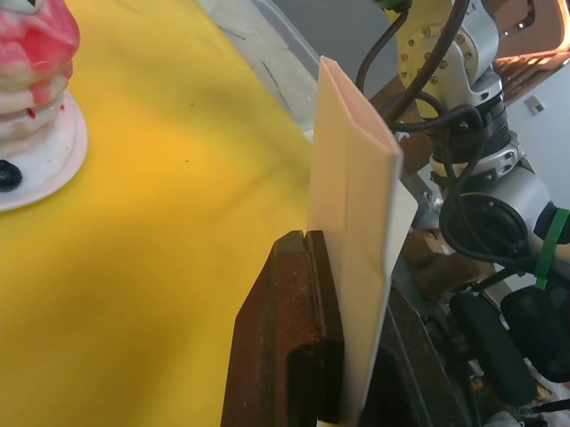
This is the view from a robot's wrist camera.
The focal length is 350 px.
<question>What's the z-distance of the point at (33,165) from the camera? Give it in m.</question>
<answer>Around 0.158 meters.</answer>
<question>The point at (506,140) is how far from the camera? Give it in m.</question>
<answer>About 0.268 meters from the camera.</answer>
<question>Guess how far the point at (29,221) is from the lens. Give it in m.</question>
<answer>Depth: 0.160 meters.</answer>
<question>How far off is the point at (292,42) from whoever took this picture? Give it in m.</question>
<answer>Depth: 0.635 meters.</answer>
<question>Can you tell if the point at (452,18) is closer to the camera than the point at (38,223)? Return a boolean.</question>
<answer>false</answer>
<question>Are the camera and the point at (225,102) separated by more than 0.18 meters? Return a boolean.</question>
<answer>true</answer>
